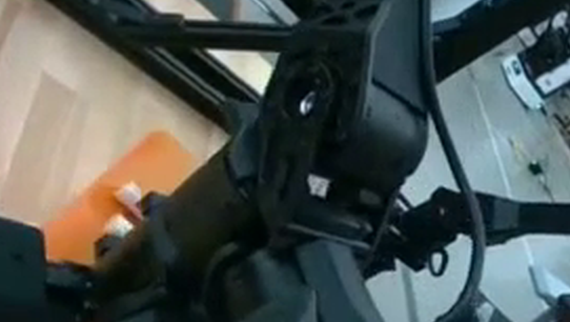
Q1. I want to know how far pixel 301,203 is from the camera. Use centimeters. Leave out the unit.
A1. 29.0

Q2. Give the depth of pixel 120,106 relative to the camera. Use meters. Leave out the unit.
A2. 0.628

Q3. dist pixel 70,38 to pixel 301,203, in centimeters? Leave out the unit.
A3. 40.1

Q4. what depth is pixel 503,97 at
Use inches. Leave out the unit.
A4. 207.3

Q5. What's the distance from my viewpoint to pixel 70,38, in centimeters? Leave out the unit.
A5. 62.3

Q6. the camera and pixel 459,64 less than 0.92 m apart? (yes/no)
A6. yes

